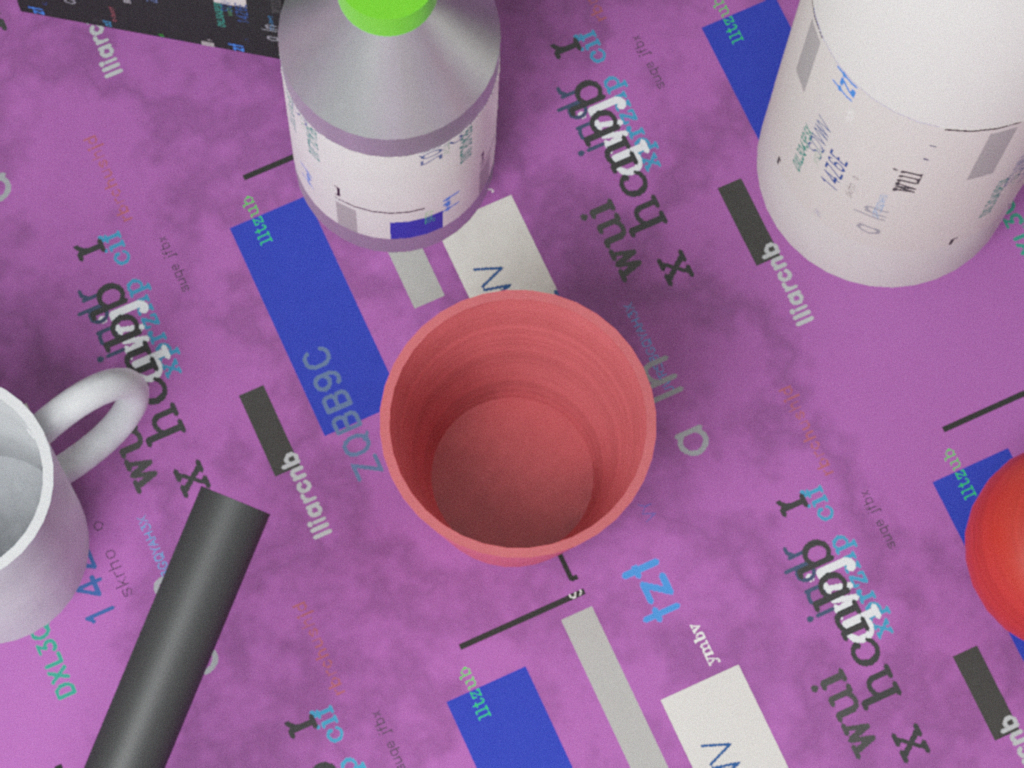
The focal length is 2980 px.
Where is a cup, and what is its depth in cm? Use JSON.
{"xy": [517, 425], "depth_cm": 98.9}
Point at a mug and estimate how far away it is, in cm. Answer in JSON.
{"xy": [60, 513], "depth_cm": 90.9}
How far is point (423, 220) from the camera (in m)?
0.980
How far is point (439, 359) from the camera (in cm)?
94.3
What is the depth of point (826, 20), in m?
0.856
